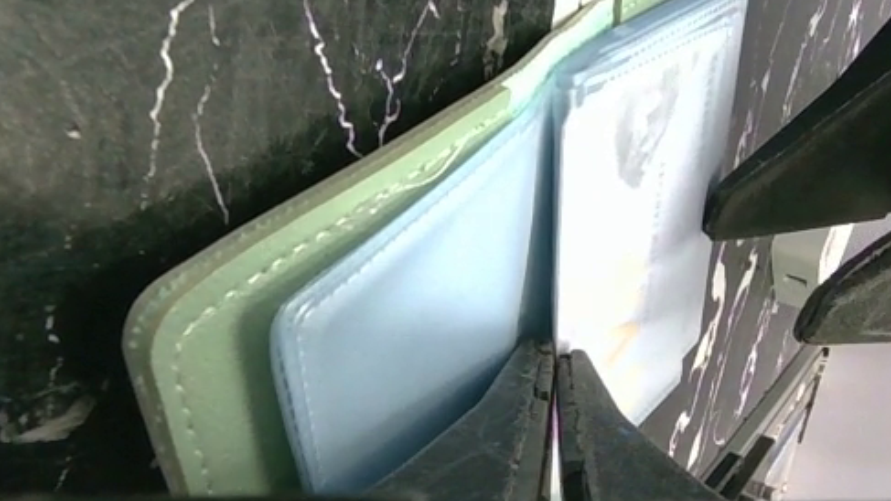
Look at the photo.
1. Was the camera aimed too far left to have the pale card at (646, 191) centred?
Yes
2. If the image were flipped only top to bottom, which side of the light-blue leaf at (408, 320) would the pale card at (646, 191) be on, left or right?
Right
